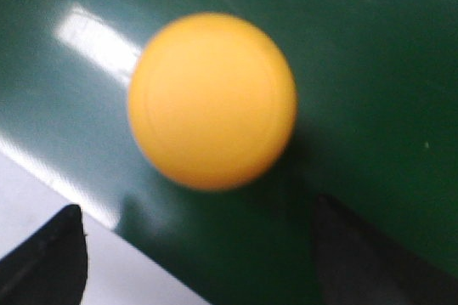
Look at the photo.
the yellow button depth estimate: 3.5in
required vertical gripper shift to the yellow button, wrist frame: 1.7in up
